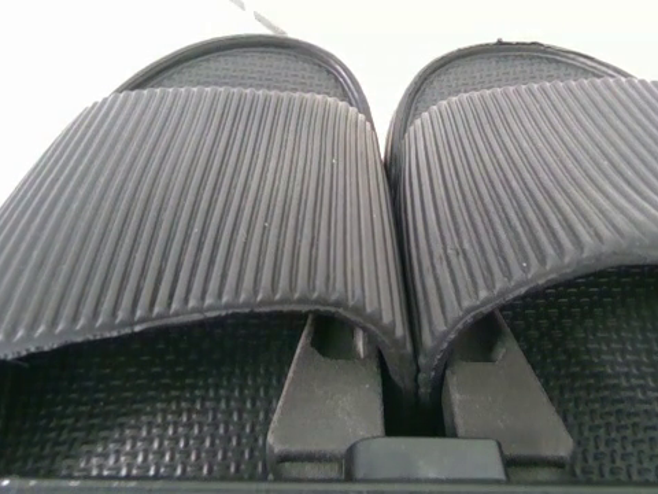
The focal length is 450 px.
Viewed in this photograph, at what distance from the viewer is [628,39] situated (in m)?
0.296

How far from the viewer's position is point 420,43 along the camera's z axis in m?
0.322

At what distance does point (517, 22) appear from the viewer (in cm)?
31.6

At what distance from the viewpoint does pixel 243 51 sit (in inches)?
6.96

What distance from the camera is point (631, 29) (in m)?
0.299

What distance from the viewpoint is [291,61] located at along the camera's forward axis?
16.8 centimetres

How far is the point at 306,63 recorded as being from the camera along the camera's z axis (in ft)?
0.543

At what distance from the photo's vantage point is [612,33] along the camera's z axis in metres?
0.300

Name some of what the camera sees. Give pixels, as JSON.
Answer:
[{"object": "black slippers", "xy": [241, 179]}]
